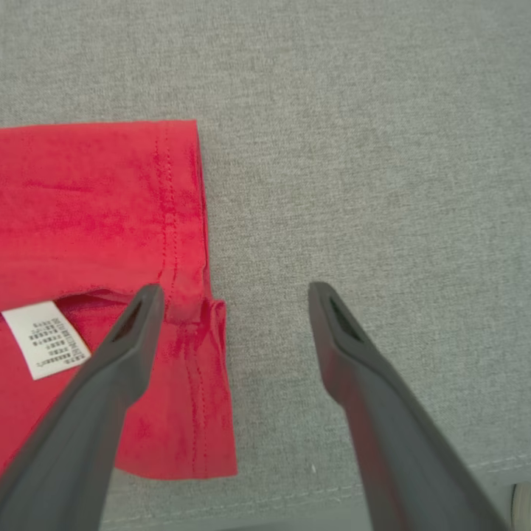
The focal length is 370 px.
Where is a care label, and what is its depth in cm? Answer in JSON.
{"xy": [55, 351], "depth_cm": 14.4}
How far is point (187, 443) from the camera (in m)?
0.143
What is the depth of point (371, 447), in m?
0.067
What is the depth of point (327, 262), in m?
0.163
